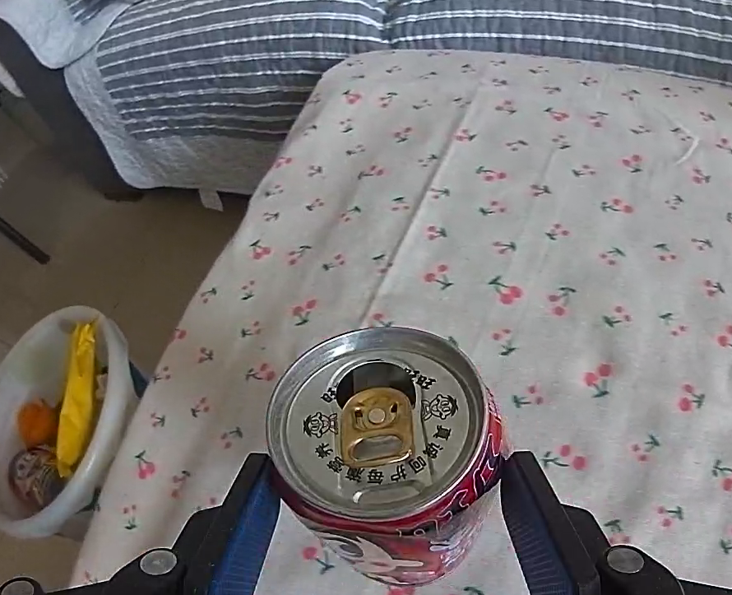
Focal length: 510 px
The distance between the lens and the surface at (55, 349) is 39 centimetres.
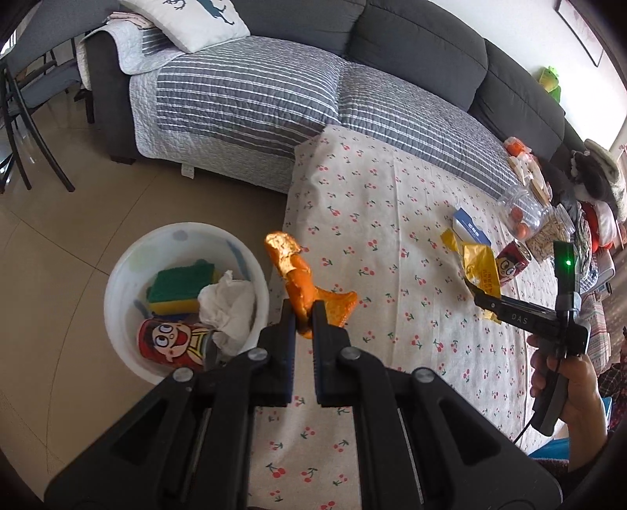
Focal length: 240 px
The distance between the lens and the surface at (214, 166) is 59 centimetres.
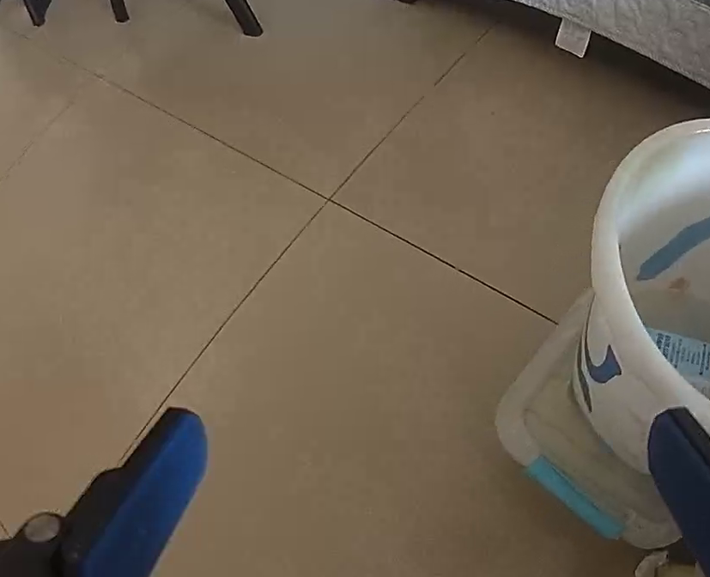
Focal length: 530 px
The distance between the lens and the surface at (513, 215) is 58 centimetres.
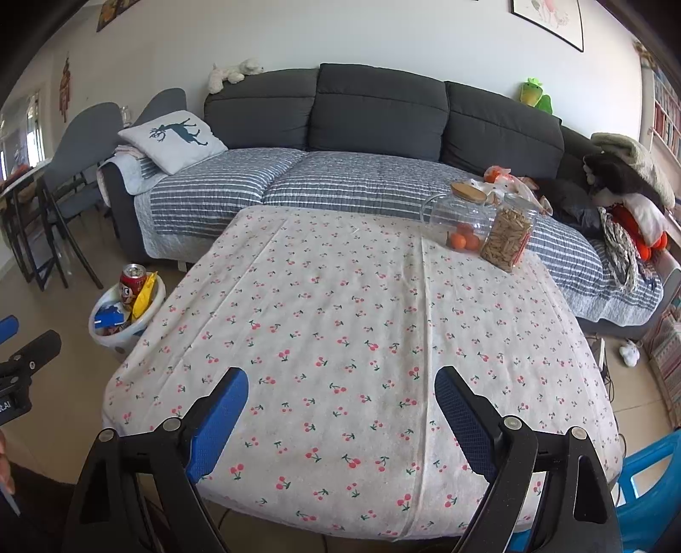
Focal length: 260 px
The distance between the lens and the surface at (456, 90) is 83 centimetres.
